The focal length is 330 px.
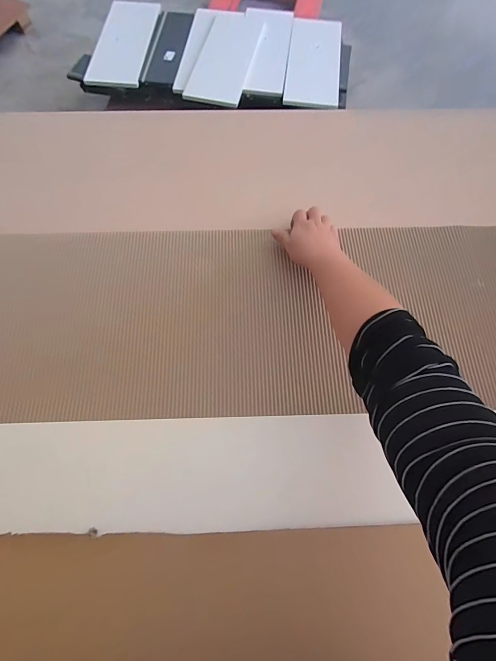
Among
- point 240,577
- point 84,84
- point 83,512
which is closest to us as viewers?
point 83,512

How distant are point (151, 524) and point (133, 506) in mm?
31

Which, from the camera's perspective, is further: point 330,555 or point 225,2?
point 225,2

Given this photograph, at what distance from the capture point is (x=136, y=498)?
1.278ft

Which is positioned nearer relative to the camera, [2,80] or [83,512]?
[83,512]

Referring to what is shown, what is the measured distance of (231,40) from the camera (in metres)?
1.477

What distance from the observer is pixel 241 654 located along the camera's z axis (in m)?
0.381

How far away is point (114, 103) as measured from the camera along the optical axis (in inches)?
59.70

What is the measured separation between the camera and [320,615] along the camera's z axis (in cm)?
41.1

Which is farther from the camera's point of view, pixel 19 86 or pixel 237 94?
pixel 19 86

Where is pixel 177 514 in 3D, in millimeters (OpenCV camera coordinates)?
(-82, 215, 383)

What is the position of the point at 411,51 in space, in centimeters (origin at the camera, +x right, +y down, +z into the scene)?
(104.8, -179.1, 211.2)

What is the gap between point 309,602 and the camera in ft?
1.377

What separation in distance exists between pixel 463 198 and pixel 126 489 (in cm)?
106.7

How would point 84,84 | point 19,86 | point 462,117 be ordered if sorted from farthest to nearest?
point 19,86, point 84,84, point 462,117

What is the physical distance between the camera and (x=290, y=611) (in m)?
0.414

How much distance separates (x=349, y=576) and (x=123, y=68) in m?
1.885

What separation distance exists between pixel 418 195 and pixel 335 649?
42.25 inches

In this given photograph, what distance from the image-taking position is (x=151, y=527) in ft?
1.226

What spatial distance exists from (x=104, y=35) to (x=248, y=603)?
2071 millimetres

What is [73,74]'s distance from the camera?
1401 mm

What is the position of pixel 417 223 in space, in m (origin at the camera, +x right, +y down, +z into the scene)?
(0.530, -0.333, 1.025)

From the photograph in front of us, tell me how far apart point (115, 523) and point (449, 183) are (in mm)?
1109
